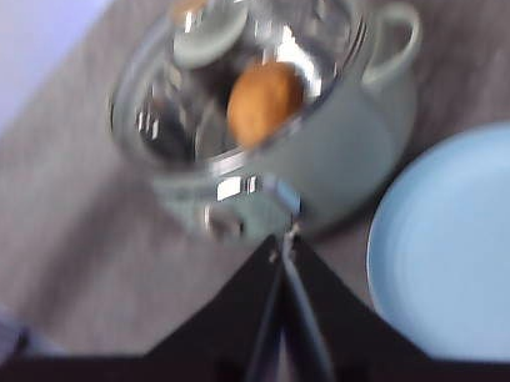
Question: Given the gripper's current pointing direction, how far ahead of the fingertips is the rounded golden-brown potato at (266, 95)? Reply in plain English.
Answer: Moving straight along its axis, the tool tip reaches the level of the rounded golden-brown potato at (266, 95) after 13 in.

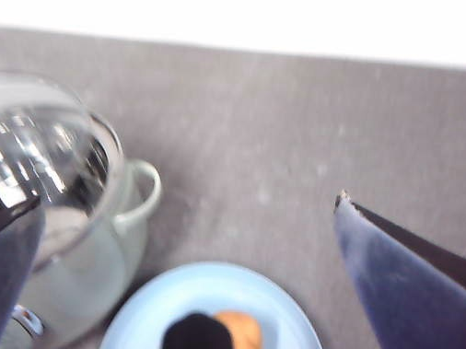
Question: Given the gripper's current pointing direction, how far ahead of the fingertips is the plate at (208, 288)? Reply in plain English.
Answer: Moving straight along its axis, the tool tip reaches the level of the plate at (208, 288) after 9 in.

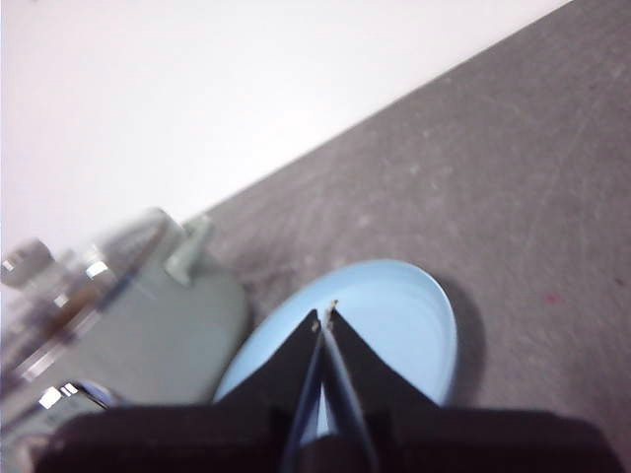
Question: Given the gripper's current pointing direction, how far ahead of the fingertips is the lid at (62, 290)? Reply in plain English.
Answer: Moving straight along its axis, the tool tip reaches the level of the lid at (62, 290) after 10 in.

